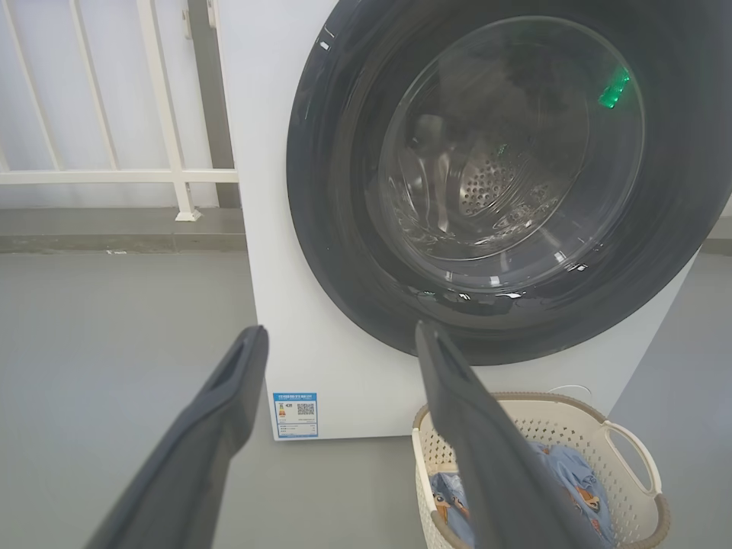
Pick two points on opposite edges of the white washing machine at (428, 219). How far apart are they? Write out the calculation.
Real span ≈ 50.9 cm
Endpoints: (245, 219), (715, 219)
Span in the image = 715 − 245 = 470 px
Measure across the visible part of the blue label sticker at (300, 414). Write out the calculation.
Real span ≈ 6.2 cm
Endpoints: (275, 415), (317, 414)
Span in the image = √((317 − 275)² + (415 − 414)²) = 42 px
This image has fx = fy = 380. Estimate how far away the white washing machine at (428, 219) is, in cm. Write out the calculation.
Depth = focal length × real span / span in the image = 380 × 50.9 / 470 = 41.2 cm
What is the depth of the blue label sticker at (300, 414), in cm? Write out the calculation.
Depth = focal length × real span / span in the image = 380 × 6.2 / 42 = 56.1 cm
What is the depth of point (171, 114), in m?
0.998
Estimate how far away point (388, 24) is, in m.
0.309
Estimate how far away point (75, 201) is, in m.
1.223
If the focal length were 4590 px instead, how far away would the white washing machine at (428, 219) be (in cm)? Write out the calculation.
Depth = focal length × real span / span in the image = 4590 × 50.9 / 470 = 497.1 cm
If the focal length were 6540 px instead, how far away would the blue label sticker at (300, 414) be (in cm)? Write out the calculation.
Depth = focal length × real span / span in the image = 6540 × 6.2 / 42 = 965.4 cm
